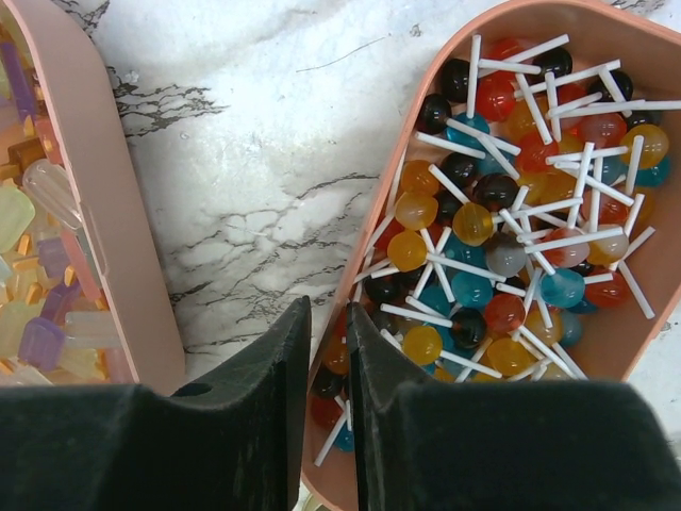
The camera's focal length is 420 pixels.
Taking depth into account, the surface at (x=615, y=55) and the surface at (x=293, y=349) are 134 mm apart.
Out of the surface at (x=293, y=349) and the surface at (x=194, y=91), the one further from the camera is the surface at (x=194, y=91).
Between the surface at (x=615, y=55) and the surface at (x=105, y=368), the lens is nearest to the surface at (x=615, y=55).
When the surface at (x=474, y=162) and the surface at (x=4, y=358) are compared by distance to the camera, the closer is the surface at (x=474, y=162).
